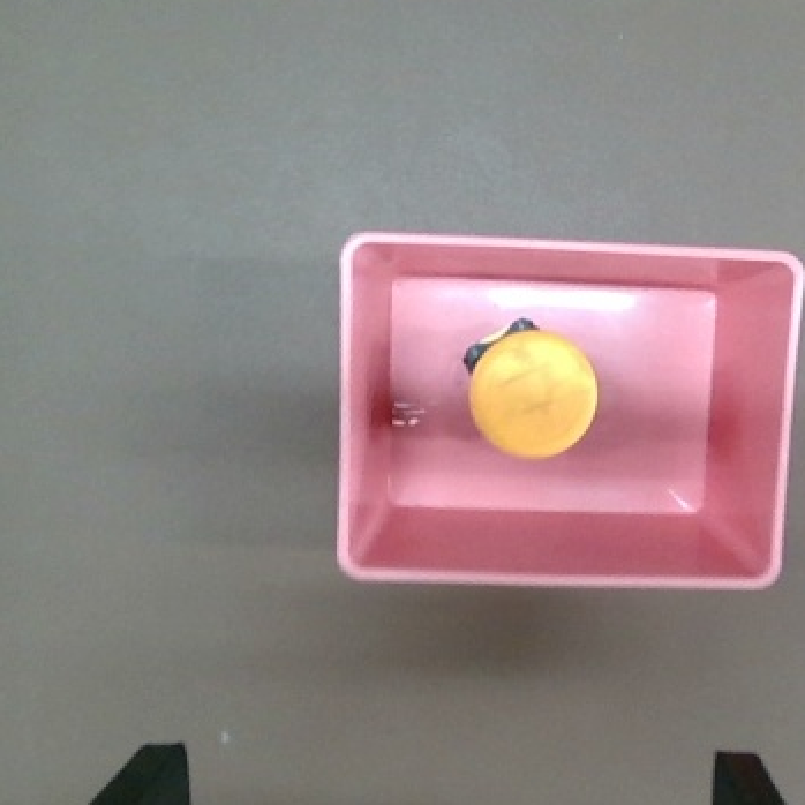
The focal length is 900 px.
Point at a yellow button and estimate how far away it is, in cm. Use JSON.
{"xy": [536, 388], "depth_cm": 26.8}
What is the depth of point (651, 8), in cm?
33.2
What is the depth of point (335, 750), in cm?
36.5
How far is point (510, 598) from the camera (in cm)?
36.2
